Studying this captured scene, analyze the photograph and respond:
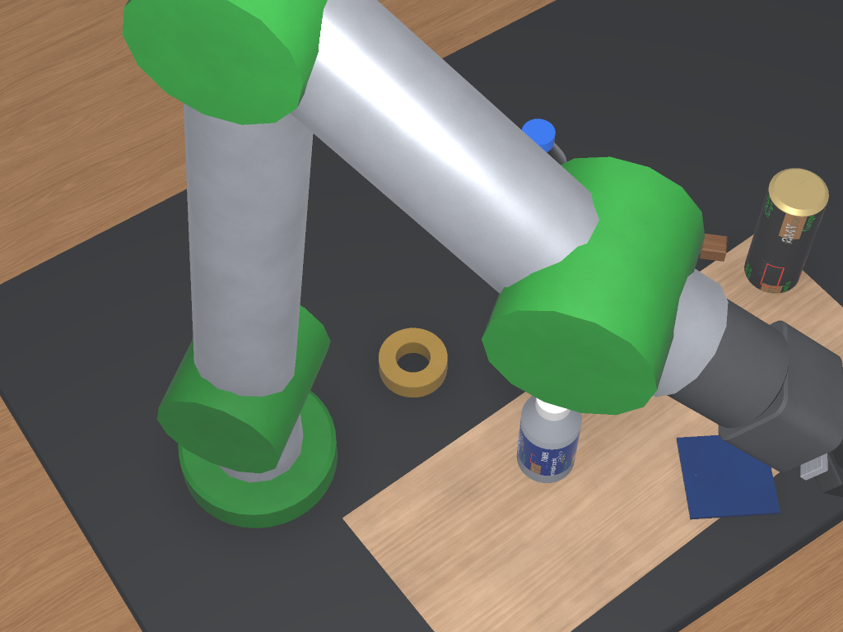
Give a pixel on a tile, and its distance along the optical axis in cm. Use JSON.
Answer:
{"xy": [724, 480], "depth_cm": 138.9}

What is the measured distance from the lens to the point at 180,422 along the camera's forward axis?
4.117ft

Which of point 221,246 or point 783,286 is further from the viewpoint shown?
point 783,286

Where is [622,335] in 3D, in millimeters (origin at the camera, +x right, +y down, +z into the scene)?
(111, 11, 870)

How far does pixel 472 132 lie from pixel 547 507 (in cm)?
57.8

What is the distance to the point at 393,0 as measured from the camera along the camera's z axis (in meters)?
2.916

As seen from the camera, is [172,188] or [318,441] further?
[172,188]

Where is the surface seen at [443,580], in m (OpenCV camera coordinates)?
(0.019, 0.226, 1.342)

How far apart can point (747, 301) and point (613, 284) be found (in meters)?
0.644

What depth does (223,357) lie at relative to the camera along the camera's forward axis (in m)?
1.174

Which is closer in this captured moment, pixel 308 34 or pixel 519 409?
pixel 308 34

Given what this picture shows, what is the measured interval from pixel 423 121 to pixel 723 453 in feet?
2.110

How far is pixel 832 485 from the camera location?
99.8 centimetres

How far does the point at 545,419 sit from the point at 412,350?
0.617 ft

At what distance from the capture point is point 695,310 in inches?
36.41

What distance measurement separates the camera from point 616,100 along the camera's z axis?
162.3cm

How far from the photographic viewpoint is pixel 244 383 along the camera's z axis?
3.949ft

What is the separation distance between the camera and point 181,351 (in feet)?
4.802
